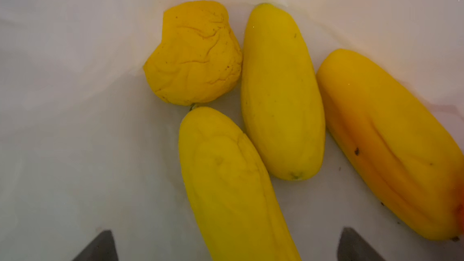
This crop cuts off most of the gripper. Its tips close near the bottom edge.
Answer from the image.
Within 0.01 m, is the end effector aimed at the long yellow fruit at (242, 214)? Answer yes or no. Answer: no
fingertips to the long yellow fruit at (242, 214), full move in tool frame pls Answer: right 0.009 m, down 0.028 m, forward 0.037 m
